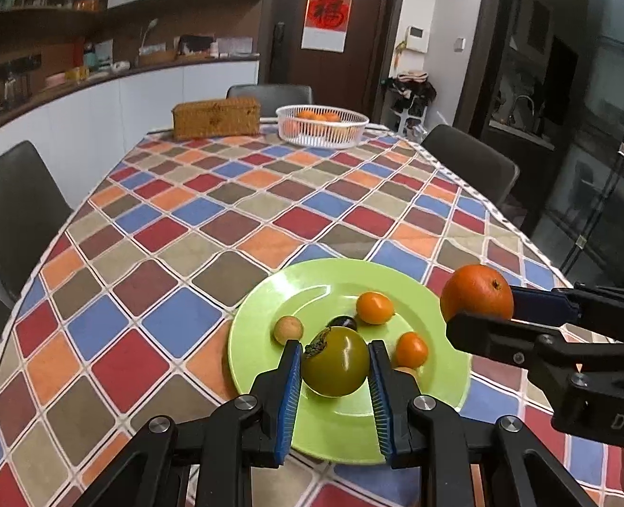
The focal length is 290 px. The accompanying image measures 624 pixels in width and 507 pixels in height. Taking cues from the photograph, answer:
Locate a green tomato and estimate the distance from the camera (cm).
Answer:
(335,367), 10.0 cm

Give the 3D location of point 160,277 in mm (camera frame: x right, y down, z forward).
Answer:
(-180, 25, 312)

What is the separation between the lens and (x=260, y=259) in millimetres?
350

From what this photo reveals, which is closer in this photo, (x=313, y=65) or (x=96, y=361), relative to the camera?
(x=96, y=361)

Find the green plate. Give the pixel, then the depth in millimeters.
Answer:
(420, 307), 286 millimeters

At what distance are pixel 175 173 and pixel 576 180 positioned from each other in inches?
61.99

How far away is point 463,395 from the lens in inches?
7.85

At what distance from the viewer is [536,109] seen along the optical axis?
2.04 meters

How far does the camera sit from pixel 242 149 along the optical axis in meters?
0.67

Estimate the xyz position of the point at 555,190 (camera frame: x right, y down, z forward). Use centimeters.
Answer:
(118.3, -34.3, 103.8)

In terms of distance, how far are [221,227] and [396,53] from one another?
7.131 feet

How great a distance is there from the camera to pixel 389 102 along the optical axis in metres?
2.00

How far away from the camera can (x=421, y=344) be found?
0.23m

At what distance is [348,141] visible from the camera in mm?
762

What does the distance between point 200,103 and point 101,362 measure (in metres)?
0.77

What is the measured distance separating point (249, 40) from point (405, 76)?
111.9 cm

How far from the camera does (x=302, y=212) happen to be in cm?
44.9

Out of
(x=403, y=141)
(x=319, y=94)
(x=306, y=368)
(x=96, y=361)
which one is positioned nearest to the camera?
(x=306, y=368)

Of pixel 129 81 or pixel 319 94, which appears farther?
pixel 319 94
